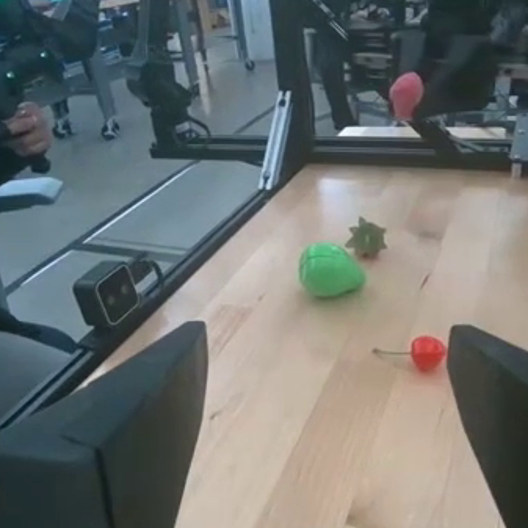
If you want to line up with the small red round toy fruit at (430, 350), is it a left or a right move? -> right
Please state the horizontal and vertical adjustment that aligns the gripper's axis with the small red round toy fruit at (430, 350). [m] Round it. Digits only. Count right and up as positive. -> [0.10, -0.12]
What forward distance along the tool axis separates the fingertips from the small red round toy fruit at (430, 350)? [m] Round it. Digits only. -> 0.23
